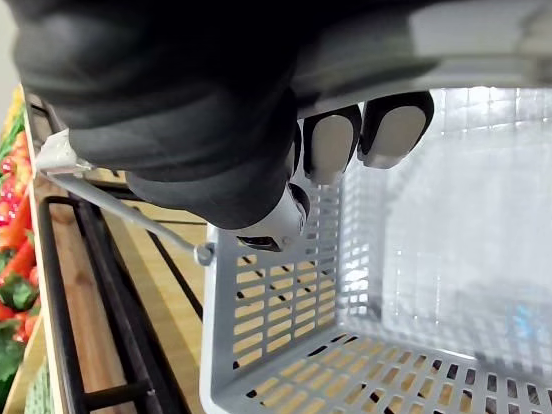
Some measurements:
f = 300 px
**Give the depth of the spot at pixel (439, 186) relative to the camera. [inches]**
From the viewpoint of this photo, the spot at pixel (439, 186) is 12.3 inches away.

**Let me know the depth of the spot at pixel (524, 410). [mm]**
The camera sees the spot at pixel (524, 410) at a depth of 218 millimeters.

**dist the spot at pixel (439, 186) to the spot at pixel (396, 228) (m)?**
From the spot at pixel (439, 186) to the spot at pixel (396, 228) it is 0.063 meters.

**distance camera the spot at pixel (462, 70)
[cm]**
From the viewpoint of this photo, the spot at pixel (462, 70) is 6.9 centimeters away.

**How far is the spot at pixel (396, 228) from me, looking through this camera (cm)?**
The spot at pixel (396, 228) is at a depth of 34.2 centimeters.

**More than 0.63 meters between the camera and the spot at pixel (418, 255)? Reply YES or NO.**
NO

